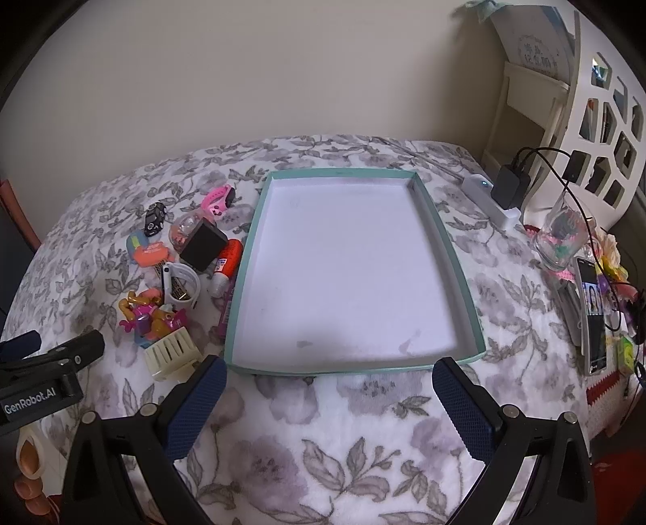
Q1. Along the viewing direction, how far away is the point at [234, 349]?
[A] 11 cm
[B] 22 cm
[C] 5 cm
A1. B

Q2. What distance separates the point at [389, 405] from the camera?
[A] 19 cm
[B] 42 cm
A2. A

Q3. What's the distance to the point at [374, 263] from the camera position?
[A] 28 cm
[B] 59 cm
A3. A

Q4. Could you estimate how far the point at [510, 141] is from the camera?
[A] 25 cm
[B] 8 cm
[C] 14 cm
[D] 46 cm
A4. D

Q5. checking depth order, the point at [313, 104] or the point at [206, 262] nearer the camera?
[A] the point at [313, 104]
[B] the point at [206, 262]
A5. B

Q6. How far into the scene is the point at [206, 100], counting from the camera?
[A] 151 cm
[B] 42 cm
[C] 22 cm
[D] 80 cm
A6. B

